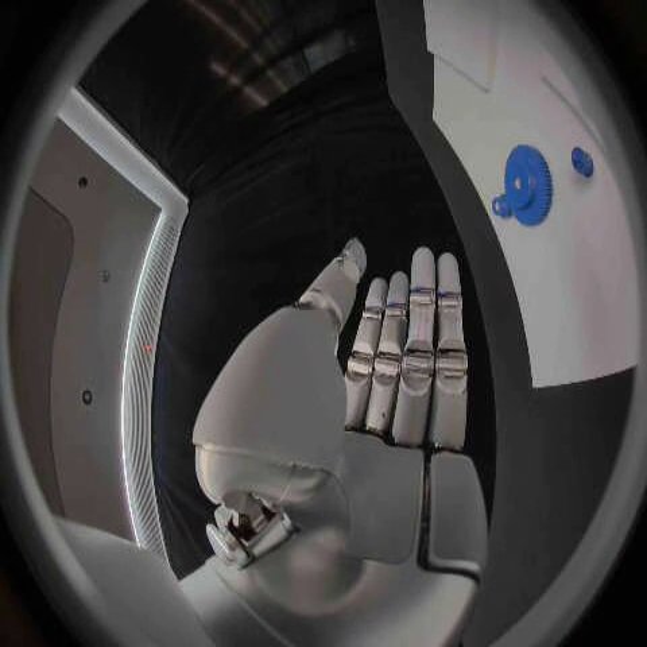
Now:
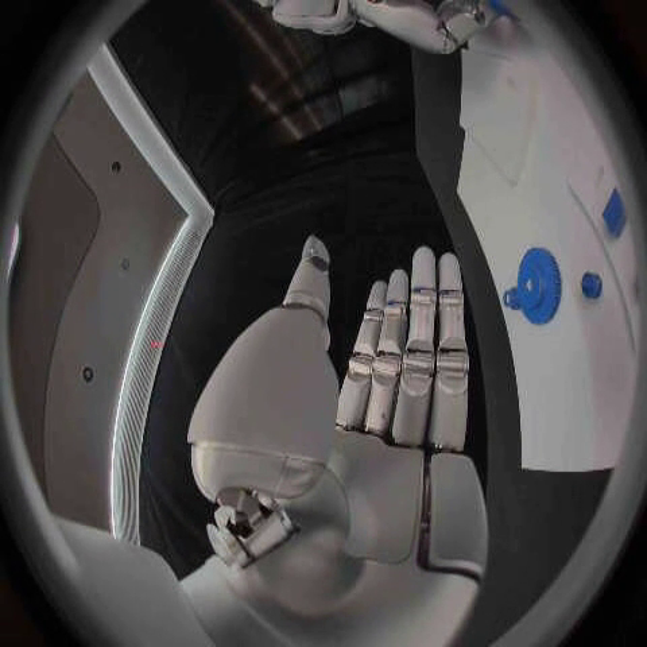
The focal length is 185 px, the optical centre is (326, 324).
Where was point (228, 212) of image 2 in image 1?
[201, 195]
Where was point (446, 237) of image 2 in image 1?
[429, 173]
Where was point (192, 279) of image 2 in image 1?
[174, 273]
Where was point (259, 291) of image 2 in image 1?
[242, 266]
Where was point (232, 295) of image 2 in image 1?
[215, 278]
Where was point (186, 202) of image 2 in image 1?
[158, 197]
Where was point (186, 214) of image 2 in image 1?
[159, 209]
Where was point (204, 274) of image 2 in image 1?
[185, 264]
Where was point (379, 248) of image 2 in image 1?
[359, 198]
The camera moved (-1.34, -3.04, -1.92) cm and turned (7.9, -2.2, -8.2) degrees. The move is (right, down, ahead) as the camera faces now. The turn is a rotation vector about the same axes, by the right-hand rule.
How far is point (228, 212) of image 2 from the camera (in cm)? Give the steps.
In image 1: (201, 195)
Lens distortion: too large to triangulate
Depth ≈ 149.2 cm
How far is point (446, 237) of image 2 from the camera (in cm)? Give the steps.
In image 1: (429, 173)
Lens distortion: too large to triangulate
Depth ≈ 65.5 cm
